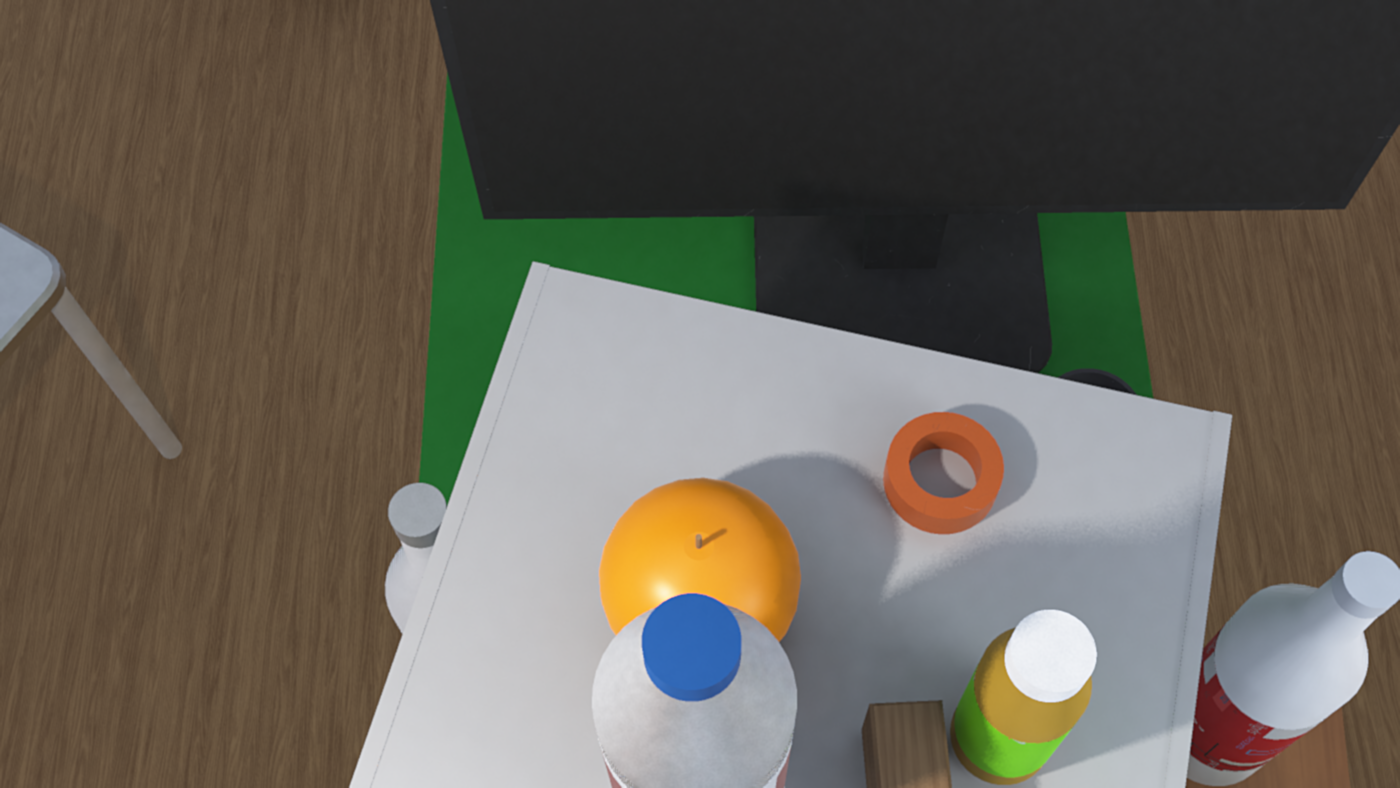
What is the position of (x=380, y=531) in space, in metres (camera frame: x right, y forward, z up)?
(-0.417, 2.112, -0.179)

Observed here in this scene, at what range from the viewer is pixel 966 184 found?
1112 millimetres

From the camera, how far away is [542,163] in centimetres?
108.5

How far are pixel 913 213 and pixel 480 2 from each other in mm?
362

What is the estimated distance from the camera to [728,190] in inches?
43.95

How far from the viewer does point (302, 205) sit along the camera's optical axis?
233.3 cm

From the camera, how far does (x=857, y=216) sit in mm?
1255

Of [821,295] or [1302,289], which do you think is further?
[1302,289]

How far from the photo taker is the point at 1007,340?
1.21 m

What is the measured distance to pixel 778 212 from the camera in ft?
3.75

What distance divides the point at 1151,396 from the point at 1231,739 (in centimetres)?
30.1

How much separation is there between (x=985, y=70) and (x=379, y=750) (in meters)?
0.57

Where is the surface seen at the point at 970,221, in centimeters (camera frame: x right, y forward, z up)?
(20.9, 125.2, 13.3)

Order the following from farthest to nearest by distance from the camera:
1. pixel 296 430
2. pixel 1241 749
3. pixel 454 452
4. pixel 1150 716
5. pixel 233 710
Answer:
pixel 296 430 → pixel 233 710 → pixel 454 452 → pixel 1241 749 → pixel 1150 716

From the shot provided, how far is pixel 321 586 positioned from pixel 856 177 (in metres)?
1.21

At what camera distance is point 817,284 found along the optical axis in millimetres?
1229

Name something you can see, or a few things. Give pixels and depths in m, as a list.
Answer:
- monitor (917, 133): 1.057 m
- bottle (1024, 697): 0.581 m

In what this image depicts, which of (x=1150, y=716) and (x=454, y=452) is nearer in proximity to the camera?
(x=1150, y=716)
